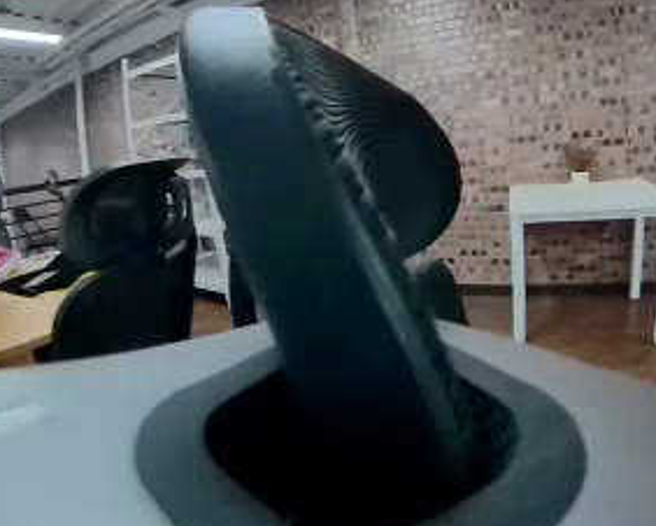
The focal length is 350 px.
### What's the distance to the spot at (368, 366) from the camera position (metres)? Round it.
Roughly 0.08 metres.

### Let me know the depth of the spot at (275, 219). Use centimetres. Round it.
Around 8 centimetres.

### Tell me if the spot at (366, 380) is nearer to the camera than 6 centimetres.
Nope

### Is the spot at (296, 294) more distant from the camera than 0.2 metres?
Nope

